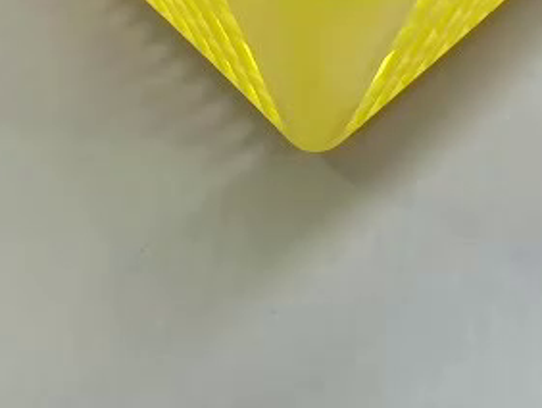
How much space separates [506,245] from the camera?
251 millimetres

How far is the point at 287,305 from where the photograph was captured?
0.25m

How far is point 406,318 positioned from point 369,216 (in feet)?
0.13

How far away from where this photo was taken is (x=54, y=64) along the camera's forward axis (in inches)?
10.69

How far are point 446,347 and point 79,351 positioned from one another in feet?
0.44

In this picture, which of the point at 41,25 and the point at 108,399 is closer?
the point at 108,399

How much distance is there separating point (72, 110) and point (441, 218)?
0.485ft

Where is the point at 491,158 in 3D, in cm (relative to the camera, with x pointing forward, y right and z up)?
(25.9, 8.5, 1.8)

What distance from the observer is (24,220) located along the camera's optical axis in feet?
0.84

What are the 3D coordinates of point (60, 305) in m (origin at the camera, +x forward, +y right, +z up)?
(0.248, -0.078, -0.037)

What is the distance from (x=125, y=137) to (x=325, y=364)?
0.11m

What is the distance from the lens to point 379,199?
0.26m

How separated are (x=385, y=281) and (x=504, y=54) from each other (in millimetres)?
106

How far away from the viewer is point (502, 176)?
0.845ft

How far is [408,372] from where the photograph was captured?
24.0 centimetres

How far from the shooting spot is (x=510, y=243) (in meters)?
0.25

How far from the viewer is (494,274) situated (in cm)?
24.9

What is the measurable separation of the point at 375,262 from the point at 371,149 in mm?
43

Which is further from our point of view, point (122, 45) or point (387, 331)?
point (122, 45)

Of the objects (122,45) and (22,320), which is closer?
(22,320)

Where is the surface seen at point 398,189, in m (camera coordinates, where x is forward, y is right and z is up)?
(0.257, 0.048, 0.006)
